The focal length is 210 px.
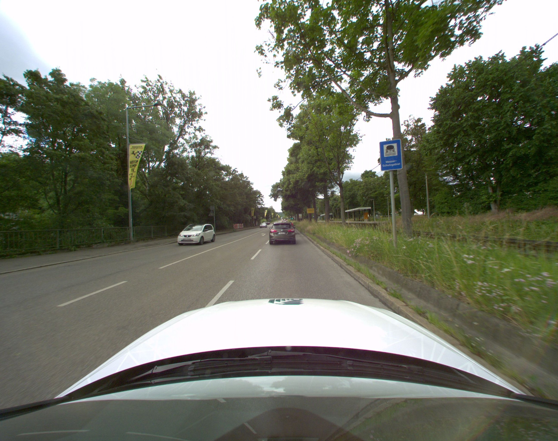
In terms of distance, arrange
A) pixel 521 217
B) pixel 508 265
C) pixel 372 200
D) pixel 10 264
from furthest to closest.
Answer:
1. pixel 372 200
2. pixel 521 217
3. pixel 10 264
4. pixel 508 265

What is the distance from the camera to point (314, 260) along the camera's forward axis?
25.8 ft

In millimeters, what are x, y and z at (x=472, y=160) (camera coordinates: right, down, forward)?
(15272, -4670, 16840)

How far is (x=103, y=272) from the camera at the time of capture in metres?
6.38

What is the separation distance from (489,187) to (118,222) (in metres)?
34.0

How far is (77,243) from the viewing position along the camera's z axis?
1192cm

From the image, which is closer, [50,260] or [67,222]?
[50,260]

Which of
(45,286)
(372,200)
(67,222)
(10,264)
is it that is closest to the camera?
(45,286)

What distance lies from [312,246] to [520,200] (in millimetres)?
16522

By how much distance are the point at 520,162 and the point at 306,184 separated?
18.6m

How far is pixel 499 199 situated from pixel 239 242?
829 inches

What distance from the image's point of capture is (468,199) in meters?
19.4

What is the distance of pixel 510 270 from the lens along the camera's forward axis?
114 inches

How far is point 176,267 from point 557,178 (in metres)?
23.0

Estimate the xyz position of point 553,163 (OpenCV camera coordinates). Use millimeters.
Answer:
(17676, -3580, 13625)

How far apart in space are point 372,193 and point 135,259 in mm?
43540

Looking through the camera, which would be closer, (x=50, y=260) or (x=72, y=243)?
(x=50, y=260)

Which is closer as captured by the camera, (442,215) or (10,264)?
(10,264)

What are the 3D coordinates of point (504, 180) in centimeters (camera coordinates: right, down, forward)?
(1845, -322, 1742)

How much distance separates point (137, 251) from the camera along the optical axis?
36.7 ft

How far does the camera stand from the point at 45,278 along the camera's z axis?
5.79 m

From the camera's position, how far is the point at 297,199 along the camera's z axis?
38502mm

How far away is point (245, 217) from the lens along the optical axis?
57785 millimetres
